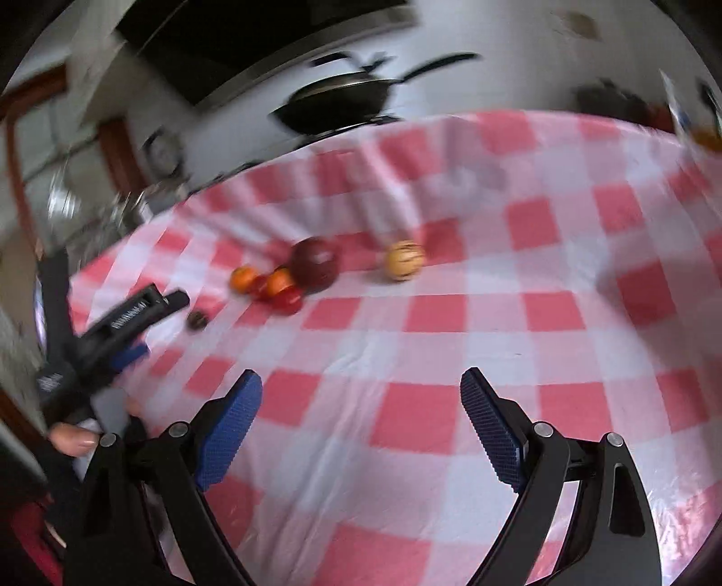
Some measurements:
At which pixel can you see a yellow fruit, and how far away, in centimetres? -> x=404, y=261, 29.4cm
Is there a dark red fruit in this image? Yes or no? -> Yes
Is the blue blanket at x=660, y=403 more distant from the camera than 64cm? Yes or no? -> No blue blanket in view, so I can't say.
